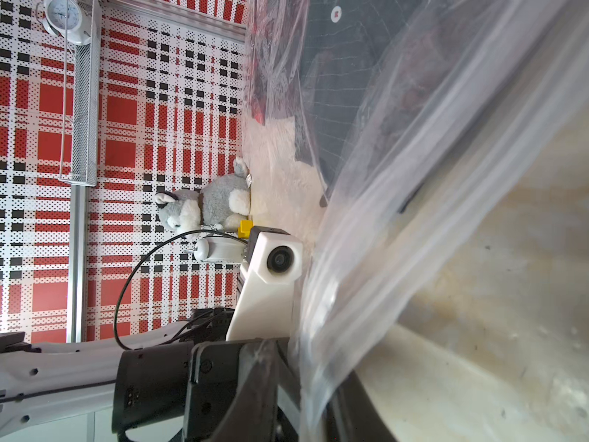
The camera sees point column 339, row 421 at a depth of 0.061 m.
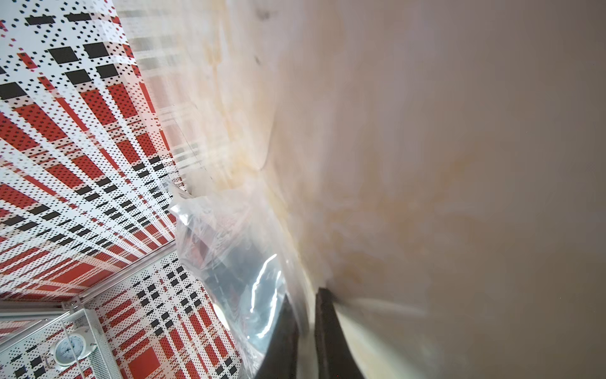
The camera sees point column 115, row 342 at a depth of 0.681 m.
